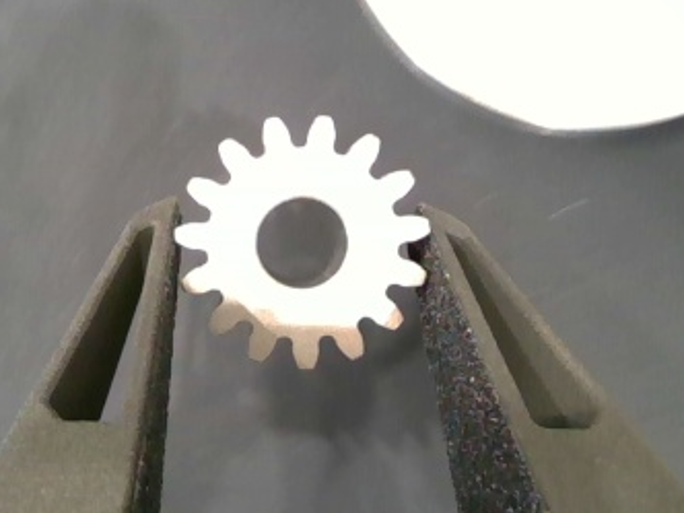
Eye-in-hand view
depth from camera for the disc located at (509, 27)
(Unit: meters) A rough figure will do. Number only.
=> 0.19
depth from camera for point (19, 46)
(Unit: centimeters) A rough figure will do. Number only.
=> 18
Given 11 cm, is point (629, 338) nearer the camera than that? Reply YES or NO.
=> NO
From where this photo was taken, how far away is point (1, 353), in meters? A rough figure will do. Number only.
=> 0.17
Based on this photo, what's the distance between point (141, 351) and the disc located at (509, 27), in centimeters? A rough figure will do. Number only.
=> 15
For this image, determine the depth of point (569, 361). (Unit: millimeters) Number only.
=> 90
